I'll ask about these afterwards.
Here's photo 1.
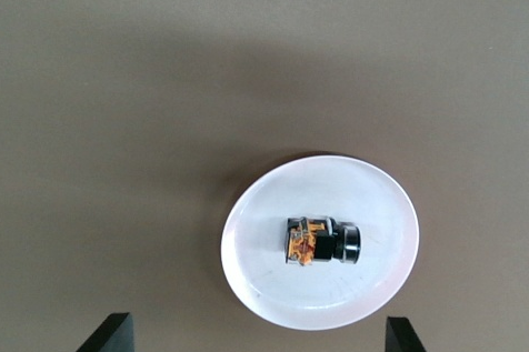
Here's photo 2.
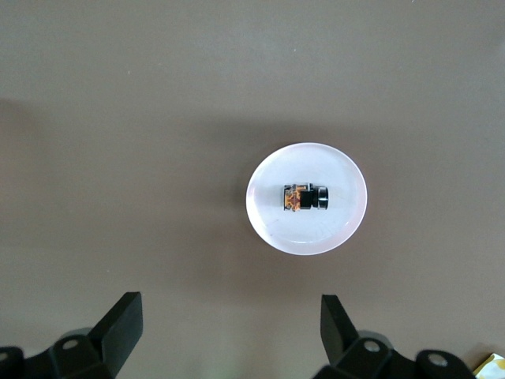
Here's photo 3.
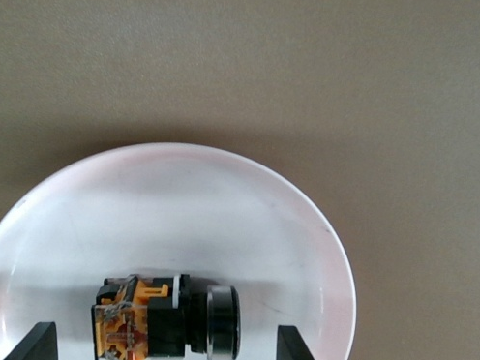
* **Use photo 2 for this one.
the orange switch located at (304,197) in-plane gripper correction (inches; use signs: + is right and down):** (3, -1)
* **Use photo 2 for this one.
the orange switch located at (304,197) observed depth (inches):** 18
